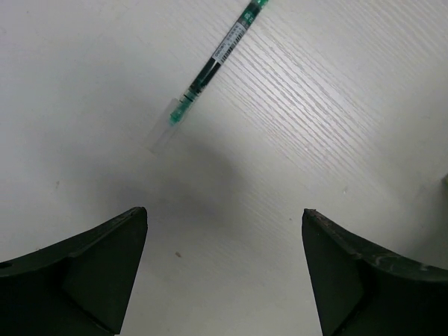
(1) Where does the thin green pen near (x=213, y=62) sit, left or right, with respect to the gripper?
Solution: left
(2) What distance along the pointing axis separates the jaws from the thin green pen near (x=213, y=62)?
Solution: roughly 118 mm
